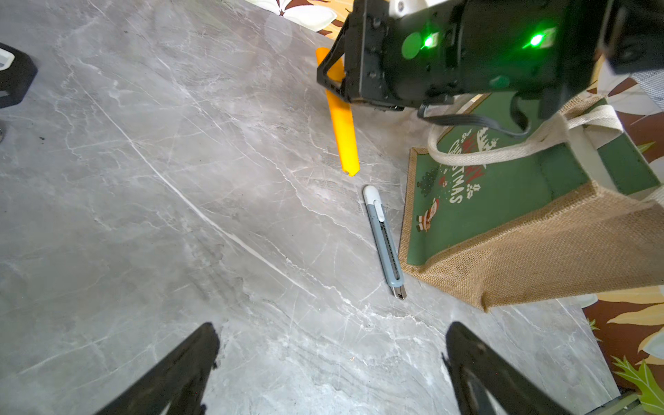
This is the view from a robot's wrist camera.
(1) With the gripper camera fixed, should the pouch near (485, 215) be shifted right or left to centre it horizontally?
Solution: left
(2) If the robot picked up the pouch near (485, 215), which horizontal direction would it need to carry it to reach the art knife near (343, 132)?
Solution: left
(3) Assuming the art knife near (343, 132) stays put, should the pouch near (485, 215) be carried down or up in the picture to reach it?
Solution: up
